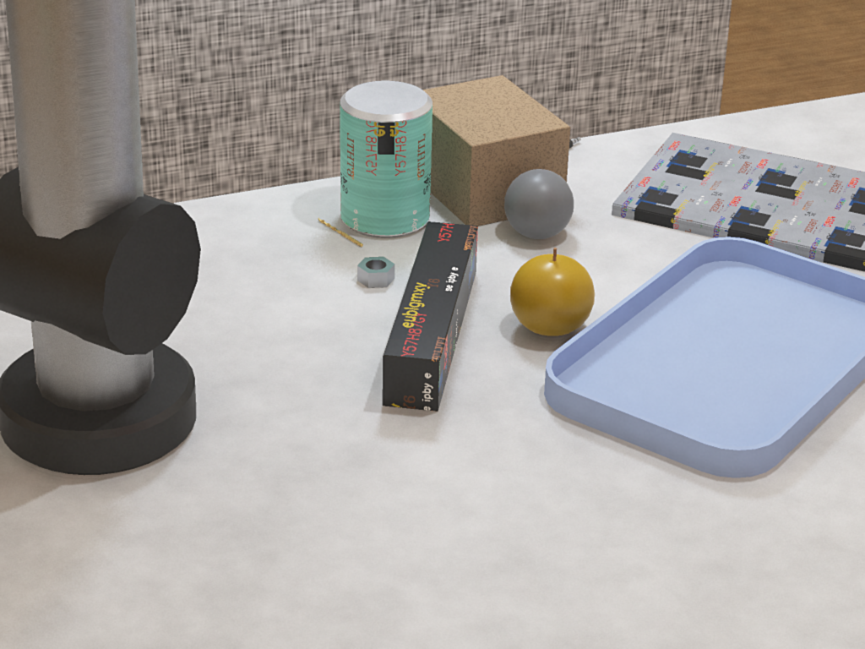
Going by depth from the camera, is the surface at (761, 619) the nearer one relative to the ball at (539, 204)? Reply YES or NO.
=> YES
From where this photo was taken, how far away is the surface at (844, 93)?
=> 3.93 m
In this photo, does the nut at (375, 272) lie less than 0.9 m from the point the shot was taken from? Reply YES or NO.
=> NO
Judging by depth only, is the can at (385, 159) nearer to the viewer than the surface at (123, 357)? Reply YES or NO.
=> NO
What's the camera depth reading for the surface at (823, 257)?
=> 1.55 m
